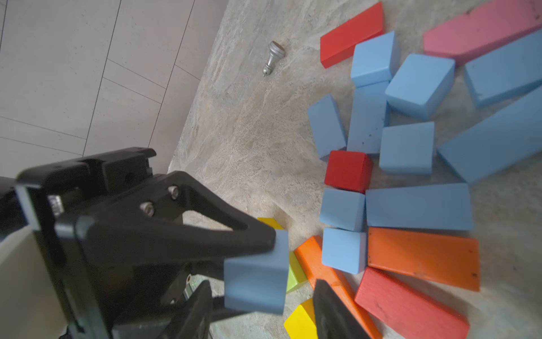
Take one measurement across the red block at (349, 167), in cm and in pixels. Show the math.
Actual size ≈ 3.2 cm
Edge pixels: (345, 189), (353, 151)
Size in pixels = √((353 − 345)² + (189 − 151)²) = 39 px
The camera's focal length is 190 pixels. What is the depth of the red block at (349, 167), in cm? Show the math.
Distance = focal length × actual size ÷ size in pixels = 190 × 3.2 ÷ 39 = 15.6 cm
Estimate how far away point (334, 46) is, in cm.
21.0
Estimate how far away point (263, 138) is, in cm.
29.0
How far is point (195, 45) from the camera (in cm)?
49.3
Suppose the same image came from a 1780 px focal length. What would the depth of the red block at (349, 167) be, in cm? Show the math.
Distance = focal length × actual size ÷ size in pixels = 1780 × 3.2 ÷ 39 = 146.1 cm
